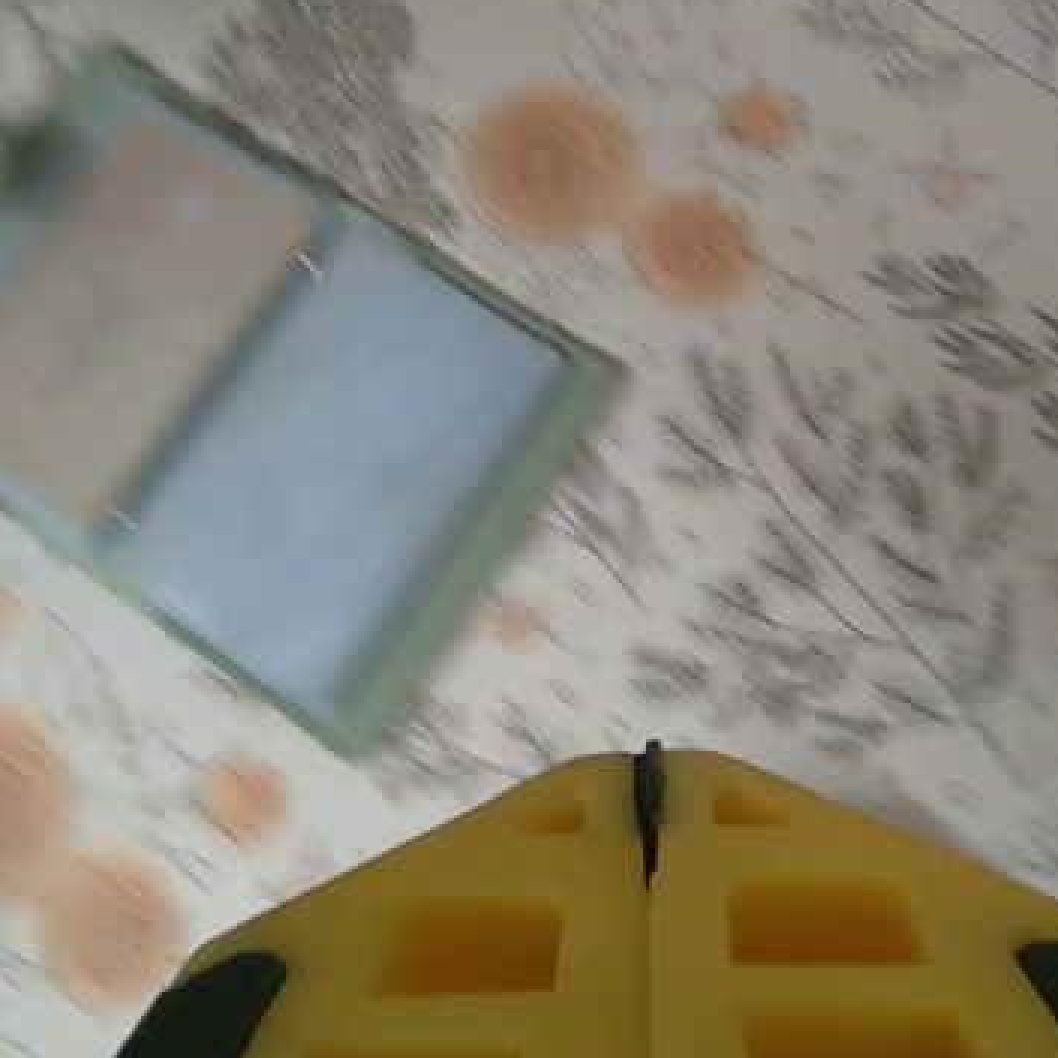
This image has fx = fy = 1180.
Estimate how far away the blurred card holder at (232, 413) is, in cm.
27.3
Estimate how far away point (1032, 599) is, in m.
0.267
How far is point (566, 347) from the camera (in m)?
0.277
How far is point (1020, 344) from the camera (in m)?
0.281
